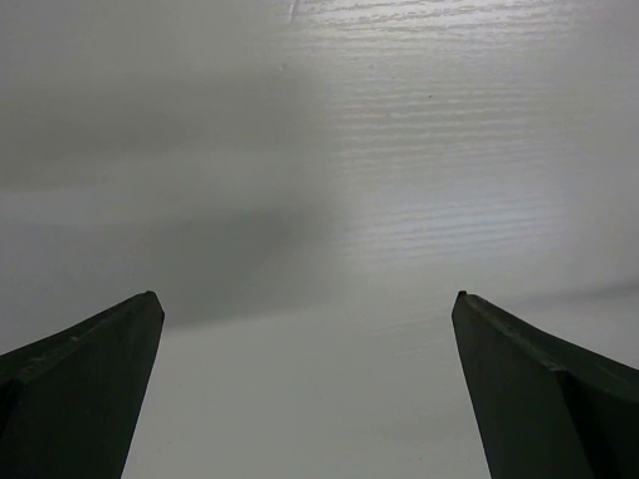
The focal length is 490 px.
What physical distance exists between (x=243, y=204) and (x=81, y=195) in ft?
0.198

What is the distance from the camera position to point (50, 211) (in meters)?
0.186

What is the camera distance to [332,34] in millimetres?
177

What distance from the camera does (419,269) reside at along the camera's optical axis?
0.747ft

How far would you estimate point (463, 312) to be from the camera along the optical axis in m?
0.141

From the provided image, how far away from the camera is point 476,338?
129 millimetres

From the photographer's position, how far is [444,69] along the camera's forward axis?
0.190 meters

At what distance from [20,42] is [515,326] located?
0.172 m

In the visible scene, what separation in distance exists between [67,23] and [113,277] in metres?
0.095

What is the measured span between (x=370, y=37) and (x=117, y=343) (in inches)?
5.28

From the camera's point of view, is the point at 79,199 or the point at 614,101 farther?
the point at 614,101

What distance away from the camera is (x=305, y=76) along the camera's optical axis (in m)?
0.182

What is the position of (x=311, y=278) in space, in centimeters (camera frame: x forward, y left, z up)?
(21.9, 0.4, -1.7)

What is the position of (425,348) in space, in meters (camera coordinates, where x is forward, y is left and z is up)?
(0.249, -0.054, -0.056)

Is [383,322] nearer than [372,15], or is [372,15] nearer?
[372,15]

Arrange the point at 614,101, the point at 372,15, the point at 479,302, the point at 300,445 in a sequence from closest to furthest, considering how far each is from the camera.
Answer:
the point at 479,302, the point at 372,15, the point at 614,101, the point at 300,445

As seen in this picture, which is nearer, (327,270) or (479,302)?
(479,302)

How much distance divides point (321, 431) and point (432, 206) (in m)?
0.134

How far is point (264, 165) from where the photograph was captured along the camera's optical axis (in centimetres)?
19.3

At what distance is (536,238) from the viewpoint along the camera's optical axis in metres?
0.232

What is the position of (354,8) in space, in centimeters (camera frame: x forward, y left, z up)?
(17.5, -1.2, 8.2)

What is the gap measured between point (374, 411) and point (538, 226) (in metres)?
0.127

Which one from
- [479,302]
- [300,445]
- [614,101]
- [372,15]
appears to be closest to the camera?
[479,302]
